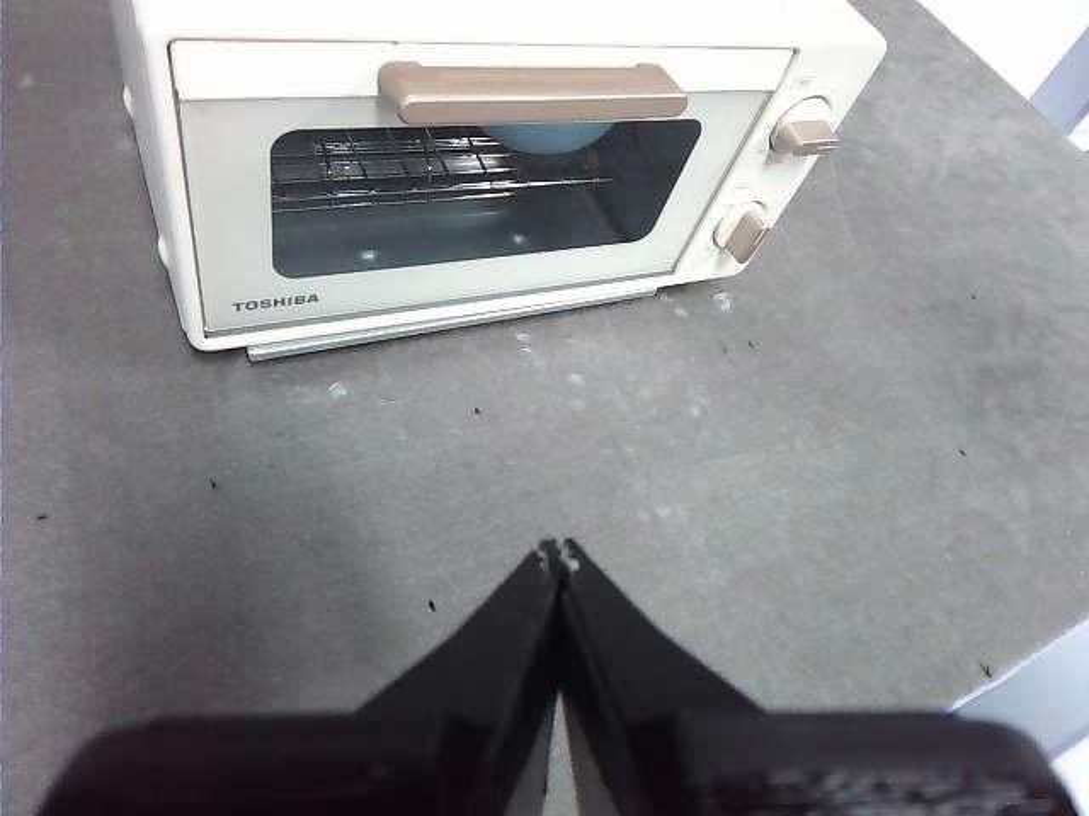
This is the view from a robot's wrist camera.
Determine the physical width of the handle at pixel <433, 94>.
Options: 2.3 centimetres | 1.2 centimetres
2.3 centimetres

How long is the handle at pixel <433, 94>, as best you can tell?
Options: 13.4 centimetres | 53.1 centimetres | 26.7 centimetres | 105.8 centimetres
13.4 centimetres

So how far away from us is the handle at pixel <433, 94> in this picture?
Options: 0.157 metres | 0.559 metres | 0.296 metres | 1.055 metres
0.296 metres

